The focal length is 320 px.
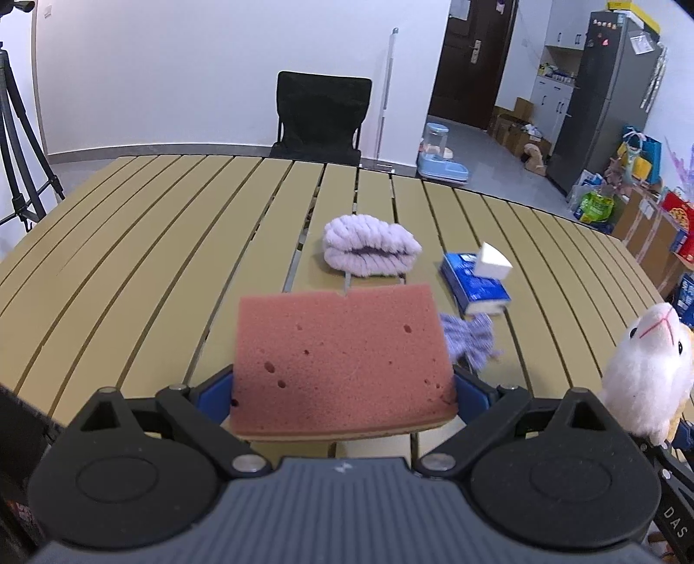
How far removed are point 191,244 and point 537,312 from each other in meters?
0.42

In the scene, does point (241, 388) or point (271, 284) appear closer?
point (241, 388)

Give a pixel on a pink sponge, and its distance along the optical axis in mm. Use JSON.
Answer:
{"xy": [342, 360], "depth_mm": 134}

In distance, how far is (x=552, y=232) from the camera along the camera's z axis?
0.52 metres

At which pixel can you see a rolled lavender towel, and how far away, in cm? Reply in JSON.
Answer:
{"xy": [369, 249], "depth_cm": 34.0}

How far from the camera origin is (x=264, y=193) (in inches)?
18.11

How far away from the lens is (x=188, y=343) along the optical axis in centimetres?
25.6

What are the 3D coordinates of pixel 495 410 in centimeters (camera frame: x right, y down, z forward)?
(4.3, 3.4, 8.2)

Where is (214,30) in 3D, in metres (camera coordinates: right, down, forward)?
(-0.695, -1.377, 1.197)

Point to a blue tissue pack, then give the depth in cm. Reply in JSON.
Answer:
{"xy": [475, 282], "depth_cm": 32.4}

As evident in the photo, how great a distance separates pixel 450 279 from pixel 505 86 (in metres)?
4.10

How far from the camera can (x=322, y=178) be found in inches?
20.73

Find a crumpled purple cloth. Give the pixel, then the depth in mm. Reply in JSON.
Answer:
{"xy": [470, 341], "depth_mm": 263}

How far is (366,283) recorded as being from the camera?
33.9cm

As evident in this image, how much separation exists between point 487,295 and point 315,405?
9.86 inches

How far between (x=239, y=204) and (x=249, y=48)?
146.6 centimetres

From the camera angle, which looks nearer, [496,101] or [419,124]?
[419,124]

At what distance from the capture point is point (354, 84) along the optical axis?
105.3cm

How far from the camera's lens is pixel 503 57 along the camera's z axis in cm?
279.4

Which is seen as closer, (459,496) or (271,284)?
(459,496)

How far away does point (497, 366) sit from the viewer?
27.8cm
